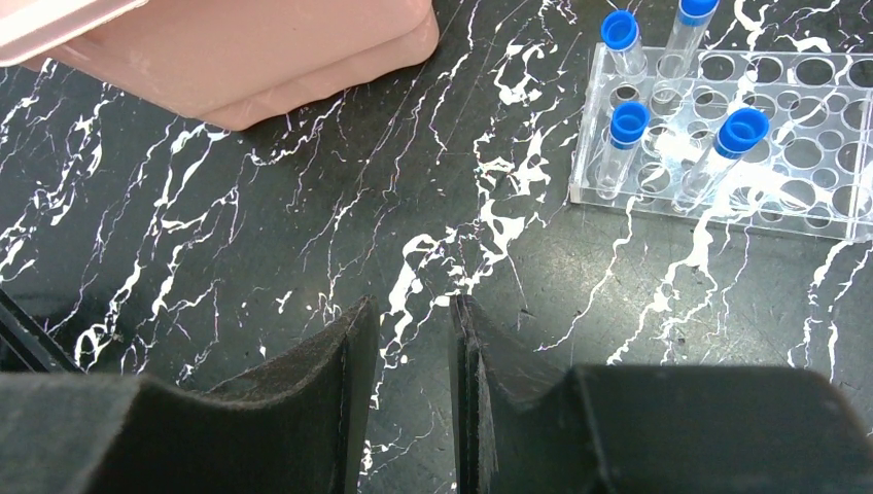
Q1. In centimeters, what are the coordinates of the white lid in a camera-aligned frame (x forward, y left, z up) whose origin is the gripper's fingertip point?
A1. (2.8, 15.0, 10.8)

Q2. x, y, z in centimeters of the tube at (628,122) relative to the camera (x forward, y left, z up)?
A2. (16.7, -7.2, 4.8)

